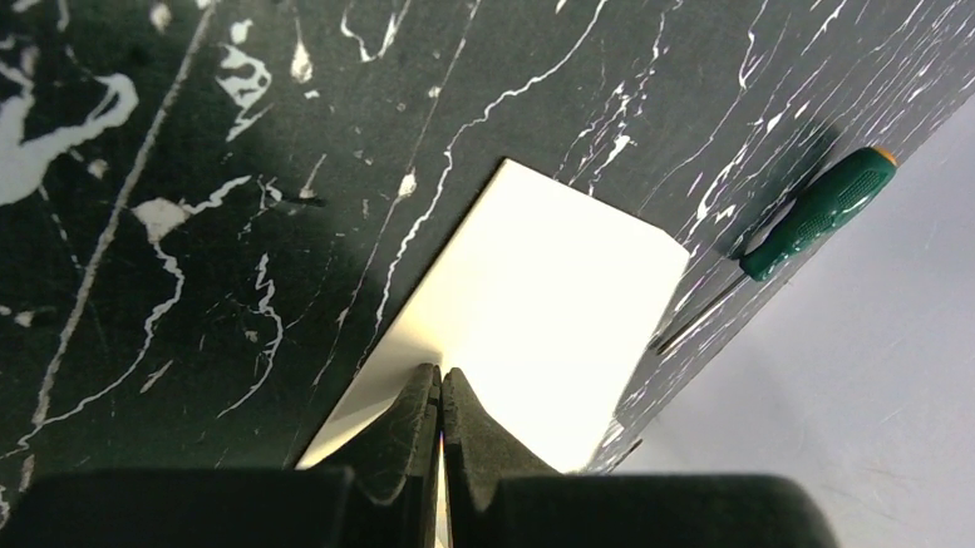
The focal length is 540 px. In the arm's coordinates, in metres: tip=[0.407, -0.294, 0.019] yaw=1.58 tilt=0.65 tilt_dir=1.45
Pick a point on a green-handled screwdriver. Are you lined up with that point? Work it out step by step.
Green-handled screwdriver: pixel (827, 203)
Where the gripper would land, going straight down: (433, 364)
Gap right in the picture: about 0.246 m
Gap up in the picture: about -0.069 m (measured parallel to the ground, though from here the point appears above the landing spot)
Picture right, in the arm's axes = (cos(yaw), sin(yaw)) = (cos(1.58), sin(1.58)) = (-0.009, 1.000)
Picture up, in the arm's axes = (-sin(yaw), cos(yaw)) = (-1.000, -0.009)
Move = gap right * picture right + gap up * picture up = 0.246 * (-0.009, 1.000) + (-0.069) * (-1.000, -0.009) = (0.067, 0.247) m
New position = tip + move = (0.407, -0.294) + (0.067, 0.247) = (0.474, -0.047) m
Distance to move = sqrt(0.067^2 + 0.247^2) = 0.256 m
Lined up (within 0.02 m)? 0.256 >= 0.02, so no
